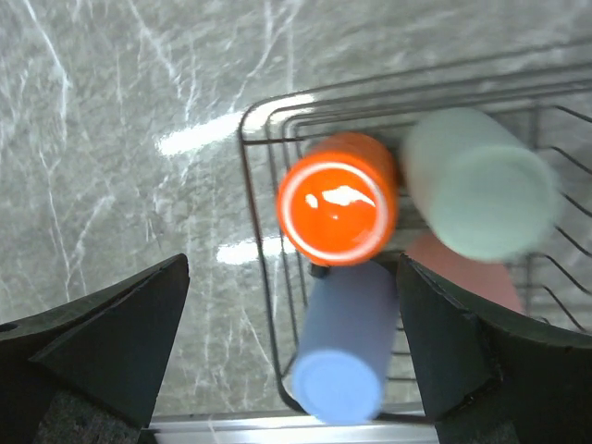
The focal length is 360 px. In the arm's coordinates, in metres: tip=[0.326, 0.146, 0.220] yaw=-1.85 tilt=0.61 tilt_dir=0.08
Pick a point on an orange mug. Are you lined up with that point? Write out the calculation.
Orange mug: pixel (338, 210)
Where the gripper would land if it went straight down: (333, 202)
Offset right in the picture ~ 0.003 m
Offset up in the picture ~ -0.005 m
Picture right, in the arm's axes = (cos(yaw), sin(yaw)) = (cos(-1.85), sin(-1.85)) = (-0.276, -0.961)
Picture up, in the arm's axes = (-sin(yaw), cos(yaw)) = (0.961, -0.276)
Move = offset right * picture right + offset up * picture up = 0.003 * (-0.276, -0.961) + (-0.005) * (0.961, -0.276) = (-0.006, -0.002) m
Target = tip + move = (0.326, 0.146) + (-0.006, -0.002) = (0.320, 0.144) m
Length of the move = sqrt((-0.006)**2 + (-0.002)**2) = 0.006 m
Lined up (within 0.02 m)? 0.006 < 0.02, so yes
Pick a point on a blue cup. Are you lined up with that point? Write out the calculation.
Blue cup: pixel (352, 314)
Where the gripper would land if it went straight down: (333, 202)
Offset right in the picture ~ 0.017 m
Offset up in the picture ~ -0.080 m
Picture right, in the arm's axes = (cos(yaw), sin(yaw)) = (cos(-1.85), sin(-1.85)) = (-0.276, -0.961)
Picture up, in the arm's axes = (-sin(yaw), cos(yaw)) = (0.961, -0.276)
Move = offset right * picture right + offset up * picture up = 0.017 * (-0.276, -0.961) + (-0.080) * (0.961, -0.276) = (-0.082, 0.006) m
Target = tip + move = (0.326, 0.146) + (-0.082, 0.006) = (0.244, 0.152) m
Length of the move = sqrt((-0.082)**2 + 0.006**2) = 0.082 m
Lined up (within 0.02 m)? 0.082 >= 0.02, so no
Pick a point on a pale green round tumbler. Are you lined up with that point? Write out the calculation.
Pale green round tumbler: pixel (486, 194)
Where the gripper would land if it went straight down: (333, 202)
Offset right in the picture ~ 0.083 m
Offset up in the picture ~ 0.021 m
Picture right, in the arm's axes = (cos(yaw), sin(yaw)) = (cos(-1.85), sin(-1.85)) = (-0.276, -0.961)
Picture up, in the arm's axes = (-sin(yaw), cos(yaw)) = (0.961, -0.276)
Move = offset right * picture right + offset up * picture up = 0.083 * (-0.276, -0.961) + 0.021 * (0.961, -0.276) = (-0.003, -0.086) m
Target = tip + move = (0.326, 0.146) + (-0.003, -0.086) = (0.323, 0.060) m
Length of the move = sqrt((-0.003)**2 + (-0.086)**2) = 0.086 m
Lined up (within 0.02 m)? 0.086 >= 0.02, so no
